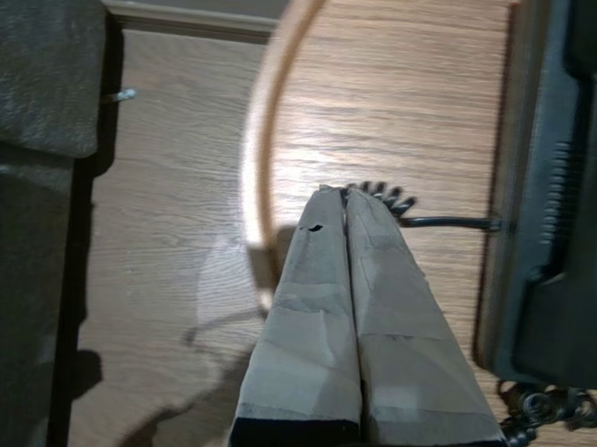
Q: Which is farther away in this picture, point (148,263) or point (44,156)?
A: point (148,263)
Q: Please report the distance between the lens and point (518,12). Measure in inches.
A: approx. 11.1 inches
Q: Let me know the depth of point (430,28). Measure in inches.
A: approx. 11.8 inches
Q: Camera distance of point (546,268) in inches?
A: approx. 10.1 inches
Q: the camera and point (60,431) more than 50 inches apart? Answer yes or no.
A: no
